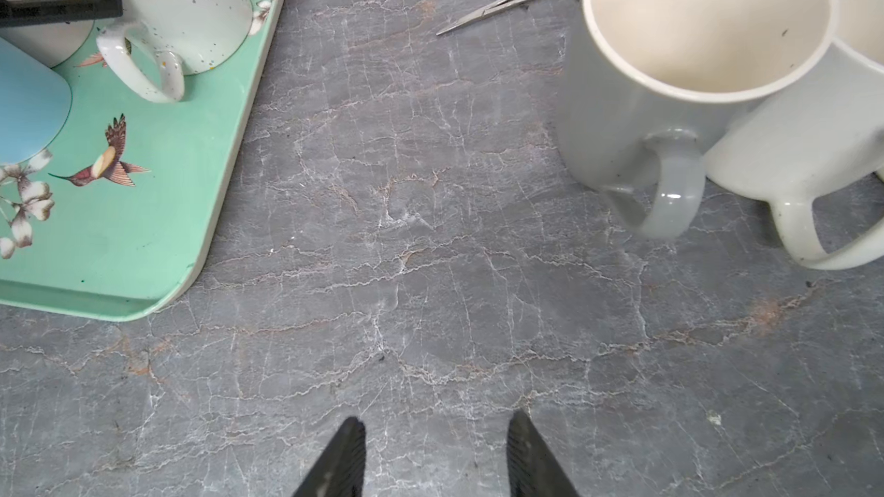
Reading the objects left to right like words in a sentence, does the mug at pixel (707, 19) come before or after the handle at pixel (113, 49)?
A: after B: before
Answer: A
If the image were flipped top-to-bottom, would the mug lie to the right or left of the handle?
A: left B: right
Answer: B
